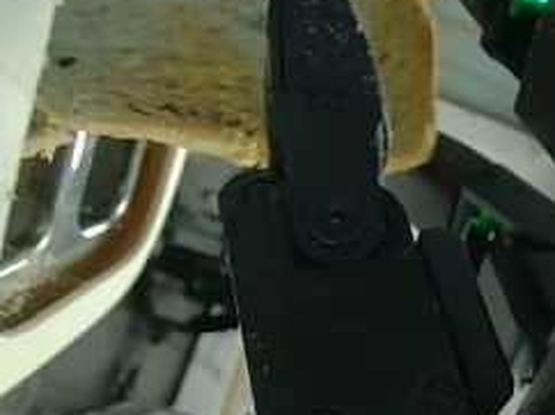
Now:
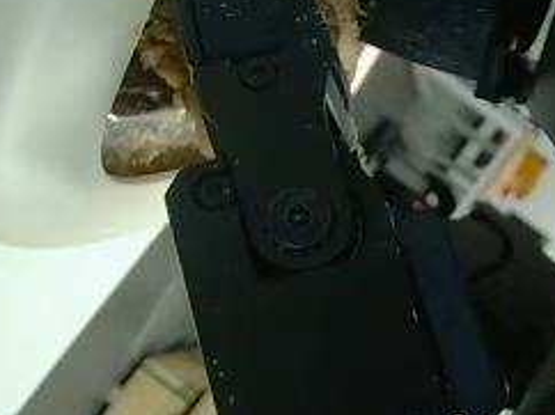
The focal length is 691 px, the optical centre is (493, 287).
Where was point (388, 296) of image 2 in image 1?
moved
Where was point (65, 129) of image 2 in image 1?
out of view
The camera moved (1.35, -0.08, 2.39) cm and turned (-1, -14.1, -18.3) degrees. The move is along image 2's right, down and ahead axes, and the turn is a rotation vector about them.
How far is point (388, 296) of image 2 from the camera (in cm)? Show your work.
In image 1: it moved, so can't triangulate
Depth by eye ≈ 7.4 cm
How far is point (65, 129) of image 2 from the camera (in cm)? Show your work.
In image 1: out of view, so can't triangulate
Depth by eye ≈ 10.0 cm
